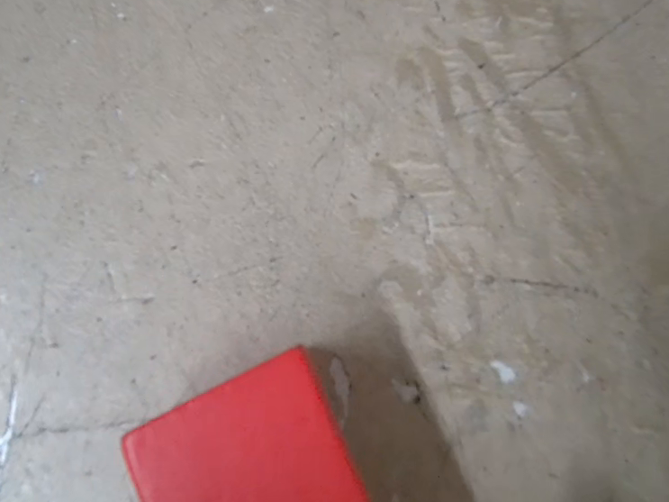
**Looking at this photo, what's the depth of the spot at pixel <110, 127>? Roughly is fine.**
5 inches

**need distance the spot at pixel <635, 281> to the spot at pixel <112, 313>
Roughly is fine.**
4 inches

**The spot at pixel <558, 324> from the spot at pixel <110, 127>, distance? Roughly is fine.**
4 inches

**Need depth of the spot at pixel <558, 324> from the camera. Roughly is fine.**
5 inches

**Let me know the depth of the spot at pixel <547, 115>. Roughly is fine.**
5 inches

